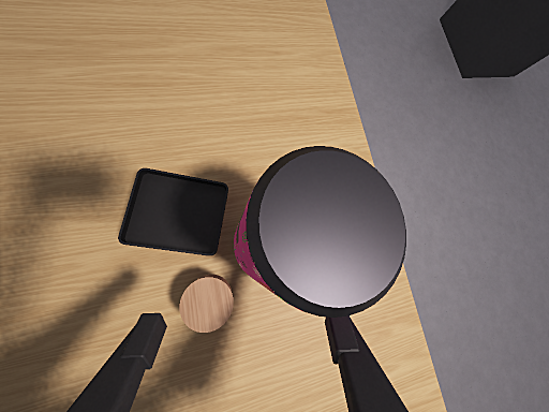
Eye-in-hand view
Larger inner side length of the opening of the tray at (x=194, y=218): 0.07 m
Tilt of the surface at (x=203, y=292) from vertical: 90 deg
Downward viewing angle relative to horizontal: 73 deg
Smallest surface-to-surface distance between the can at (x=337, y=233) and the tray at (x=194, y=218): 0.01 m
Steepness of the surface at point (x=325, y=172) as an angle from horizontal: 0 deg
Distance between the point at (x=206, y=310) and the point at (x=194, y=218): 0.07 m
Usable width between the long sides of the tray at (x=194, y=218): 0.06 m
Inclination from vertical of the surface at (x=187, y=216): 90 deg
